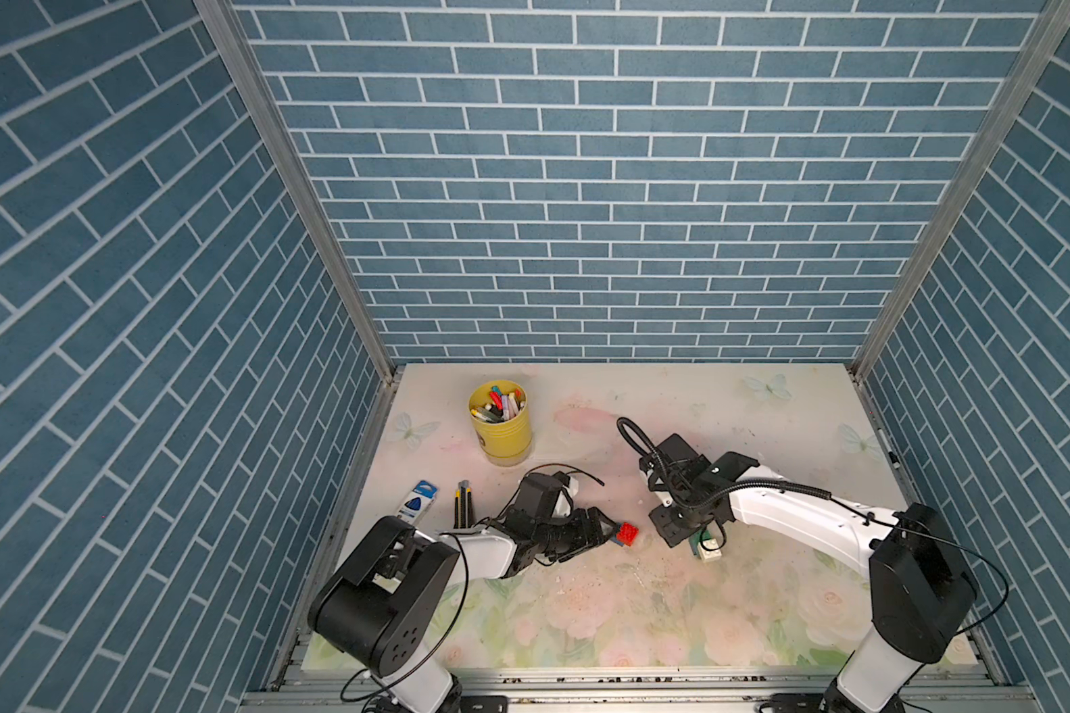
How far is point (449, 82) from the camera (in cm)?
78.7
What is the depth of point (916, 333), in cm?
106.8
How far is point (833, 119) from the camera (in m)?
0.834
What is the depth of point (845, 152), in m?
0.877
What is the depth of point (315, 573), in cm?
95.1
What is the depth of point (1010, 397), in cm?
81.4
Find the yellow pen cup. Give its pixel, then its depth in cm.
(500, 411), 101.0 cm
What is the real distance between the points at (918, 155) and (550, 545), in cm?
92.9
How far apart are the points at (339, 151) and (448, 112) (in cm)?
21.2
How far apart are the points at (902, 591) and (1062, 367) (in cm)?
53.4
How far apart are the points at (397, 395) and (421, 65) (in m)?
0.681
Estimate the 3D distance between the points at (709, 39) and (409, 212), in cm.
59.6
